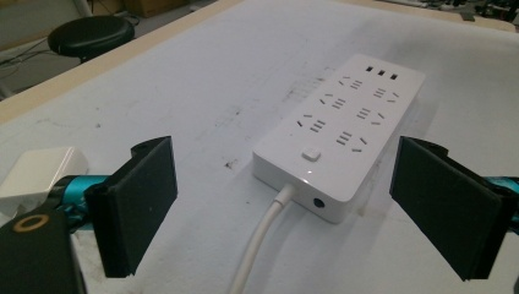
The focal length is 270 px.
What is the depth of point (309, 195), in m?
0.195
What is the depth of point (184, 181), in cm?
22.9
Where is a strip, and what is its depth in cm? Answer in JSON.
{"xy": [342, 131], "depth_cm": 22.9}
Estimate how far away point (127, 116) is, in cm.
29.1
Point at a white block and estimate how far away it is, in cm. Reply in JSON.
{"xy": [39, 170], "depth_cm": 20.3}
